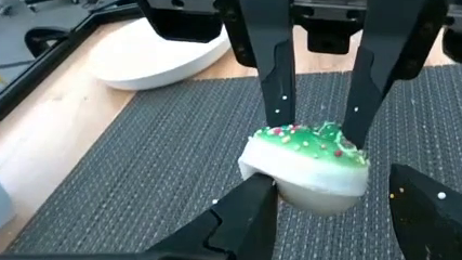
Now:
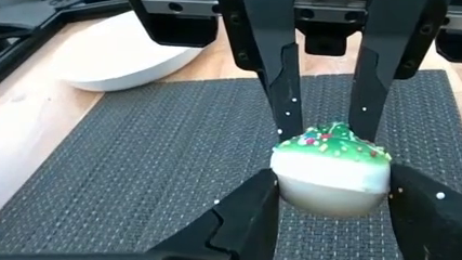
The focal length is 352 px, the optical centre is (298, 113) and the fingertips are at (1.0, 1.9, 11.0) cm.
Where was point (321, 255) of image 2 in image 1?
[351, 251]
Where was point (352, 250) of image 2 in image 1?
[382, 248]
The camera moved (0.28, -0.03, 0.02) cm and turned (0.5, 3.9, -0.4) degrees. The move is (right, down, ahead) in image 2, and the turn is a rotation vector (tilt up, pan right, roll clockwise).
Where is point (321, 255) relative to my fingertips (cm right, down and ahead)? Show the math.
In image 1: (351, 251)
Lens distortion: small
Corrected for the turn = (351, 251) rotated by (-0.5, -3.9, 0.4) degrees = (326, 254)
Shift in x = 326 − 321 = 5 px, too small to triangulate
Depth ≈ 20.7 cm
Right of the camera = (x − centre x) × depth / focal length = (321 − 298) × 20.7 / 352 = 1.4 cm
Down from the camera = (y − centre y) × depth / focal length = (255 − 113) × 20.7 / 352 = 8.4 cm
Offset = (right, down, depth) − fingertips = (1.4, 8.4, 20.7) − (1.0, 1.9, 11.0) = (0.4, 6.5, 9.7) cm
Between the fingers? no
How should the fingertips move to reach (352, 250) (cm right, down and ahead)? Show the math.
In image 1: (382, 248)
Lens distortion: small
Corrected for the turn = (382, 248) rotated by (-0.5, -3.9, 0.4) degrees = (356, 250)
Shift in x = 356 − 352 = 4 px, too small to triangulate
Depth ≈ 20.6 cm
Right of the camera = (x − centre x) × depth / focal length = (352 − 298) × 20.6 / 352 = 3.2 cm
Down from the camera = (y − centre y) × depth / focal length = (250 − 113) × 20.6 / 352 = 8.0 cm
Offset = (right, down, depth) − fingertips = (3.2, 8.0, 20.6) − (1.0, 1.9, 11.0) = (2.2, 6.1, 9.6) cm
Between the fingers? no
